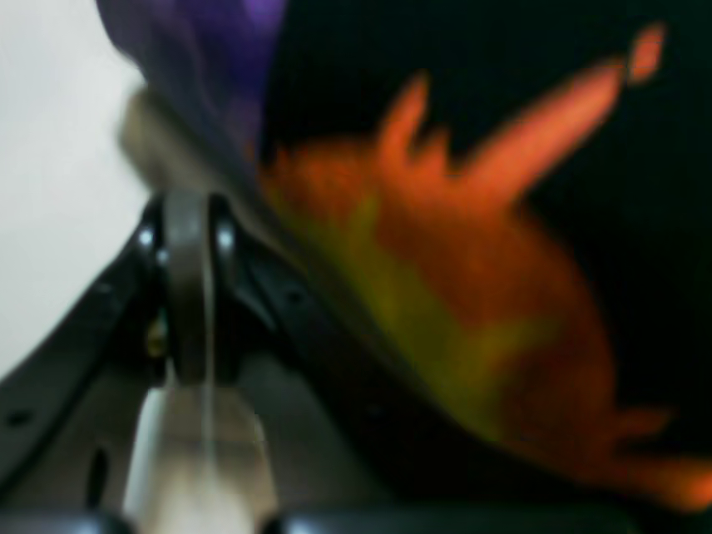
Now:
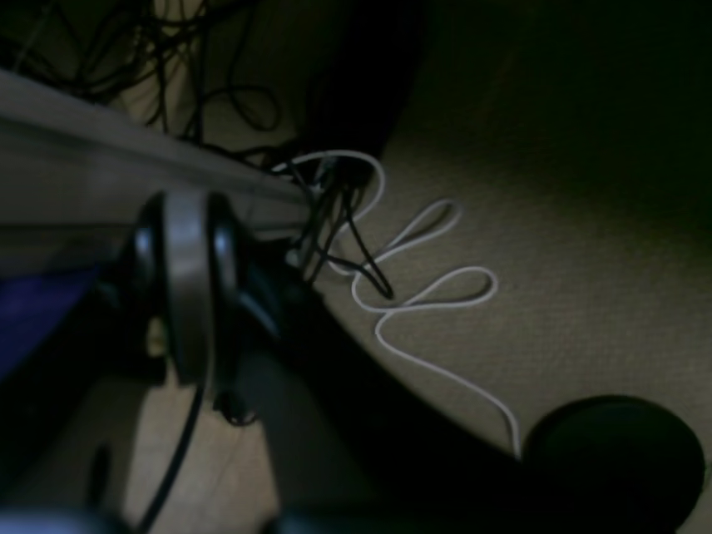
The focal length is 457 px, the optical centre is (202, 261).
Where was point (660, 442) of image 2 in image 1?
out of view
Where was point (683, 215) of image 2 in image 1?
out of view
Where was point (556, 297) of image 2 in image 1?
out of view
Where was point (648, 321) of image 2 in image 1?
out of view
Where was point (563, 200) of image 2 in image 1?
hidden
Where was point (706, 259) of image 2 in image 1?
out of view
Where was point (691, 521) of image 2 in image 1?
out of view
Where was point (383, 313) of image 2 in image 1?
out of view
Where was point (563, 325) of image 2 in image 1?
out of view
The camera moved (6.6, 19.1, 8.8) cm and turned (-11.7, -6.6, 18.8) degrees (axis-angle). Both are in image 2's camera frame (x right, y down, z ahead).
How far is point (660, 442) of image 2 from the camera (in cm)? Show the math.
In image 1: out of view, so can't triangulate
Depth ~ 59.2 cm
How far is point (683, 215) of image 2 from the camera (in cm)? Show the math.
In image 1: out of view, so can't triangulate
Depth ~ 57.2 cm
